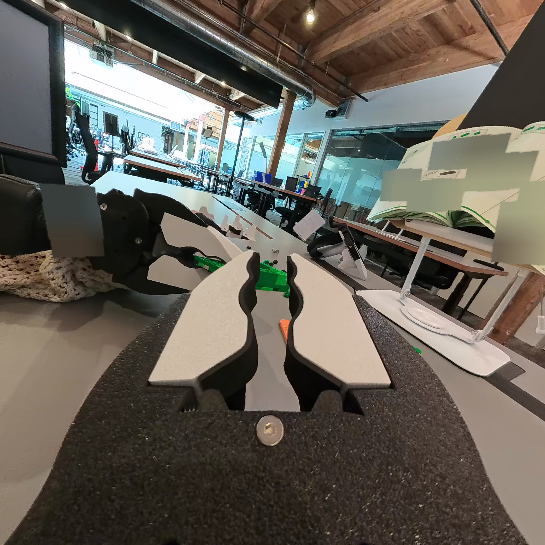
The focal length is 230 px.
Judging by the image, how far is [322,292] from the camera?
0.313ft

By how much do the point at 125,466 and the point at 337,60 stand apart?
20.044 feet

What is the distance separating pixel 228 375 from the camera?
0.067 meters

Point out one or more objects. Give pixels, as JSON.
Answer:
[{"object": "booklet", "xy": [460, 188]}]

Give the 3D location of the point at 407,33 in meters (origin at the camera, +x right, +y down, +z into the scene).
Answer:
(2.008, -3.562, 3.401)

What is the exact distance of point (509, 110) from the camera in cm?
37.0

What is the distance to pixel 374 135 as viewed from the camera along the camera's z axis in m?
4.640

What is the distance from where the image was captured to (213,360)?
68mm

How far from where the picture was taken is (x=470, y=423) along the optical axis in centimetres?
22.4

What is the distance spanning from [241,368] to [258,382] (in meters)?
0.147

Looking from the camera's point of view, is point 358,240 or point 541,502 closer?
point 541,502

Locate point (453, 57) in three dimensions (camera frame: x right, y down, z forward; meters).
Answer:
(2.638, -3.139, 3.333)

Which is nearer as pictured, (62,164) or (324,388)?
(324,388)

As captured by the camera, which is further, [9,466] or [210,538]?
[9,466]

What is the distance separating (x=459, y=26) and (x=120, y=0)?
15.880 ft

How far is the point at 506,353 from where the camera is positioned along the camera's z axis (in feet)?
1.305

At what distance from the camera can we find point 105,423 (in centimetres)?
5.4

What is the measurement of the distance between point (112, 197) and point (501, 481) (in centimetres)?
38.9
